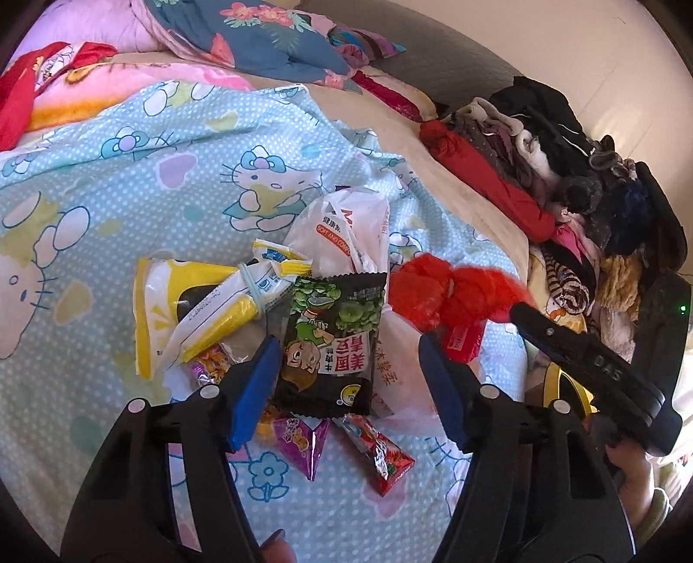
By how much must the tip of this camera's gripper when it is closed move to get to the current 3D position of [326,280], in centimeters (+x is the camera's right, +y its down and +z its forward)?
(-1.1, -3.2, 1.9)

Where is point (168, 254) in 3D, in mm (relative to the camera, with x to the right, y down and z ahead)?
(-114, -13, 144)

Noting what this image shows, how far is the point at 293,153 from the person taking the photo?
275 millimetres

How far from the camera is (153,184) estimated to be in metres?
0.160

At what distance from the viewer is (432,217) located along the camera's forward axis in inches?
12.95

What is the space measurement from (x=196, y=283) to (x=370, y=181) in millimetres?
221

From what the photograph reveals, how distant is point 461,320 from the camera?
18.6cm

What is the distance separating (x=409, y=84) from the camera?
116.5cm

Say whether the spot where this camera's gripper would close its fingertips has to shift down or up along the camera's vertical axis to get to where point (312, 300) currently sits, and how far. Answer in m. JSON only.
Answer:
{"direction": "up", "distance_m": 0.021}

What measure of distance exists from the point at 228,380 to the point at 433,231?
11.53 inches

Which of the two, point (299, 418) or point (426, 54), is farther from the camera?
point (426, 54)

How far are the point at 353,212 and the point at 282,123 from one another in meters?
0.190

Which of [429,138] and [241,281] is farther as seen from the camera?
[429,138]

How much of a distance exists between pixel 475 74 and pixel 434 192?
117.1 centimetres

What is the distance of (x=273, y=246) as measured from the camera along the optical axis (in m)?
0.165

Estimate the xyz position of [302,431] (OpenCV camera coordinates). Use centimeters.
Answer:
(-1.9, 6.9, 10.3)

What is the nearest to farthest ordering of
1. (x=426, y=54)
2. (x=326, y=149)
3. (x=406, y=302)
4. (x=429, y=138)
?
1. (x=406, y=302)
2. (x=326, y=149)
3. (x=429, y=138)
4. (x=426, y=54)

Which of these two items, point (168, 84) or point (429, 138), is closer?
point (168, 84)

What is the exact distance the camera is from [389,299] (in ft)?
0.602

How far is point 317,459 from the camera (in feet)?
0.328

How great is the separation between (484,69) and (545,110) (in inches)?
19.51

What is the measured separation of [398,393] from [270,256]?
0.105 metres

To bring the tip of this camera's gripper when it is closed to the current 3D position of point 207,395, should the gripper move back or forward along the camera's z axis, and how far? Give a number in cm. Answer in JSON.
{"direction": "back", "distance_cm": 6.0}

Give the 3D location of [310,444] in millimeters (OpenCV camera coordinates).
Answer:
(-16, 74, 99)

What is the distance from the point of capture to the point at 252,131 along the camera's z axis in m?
0.237

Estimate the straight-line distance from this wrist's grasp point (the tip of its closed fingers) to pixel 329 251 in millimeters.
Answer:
58

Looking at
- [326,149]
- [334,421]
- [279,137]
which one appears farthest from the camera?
[326,149]
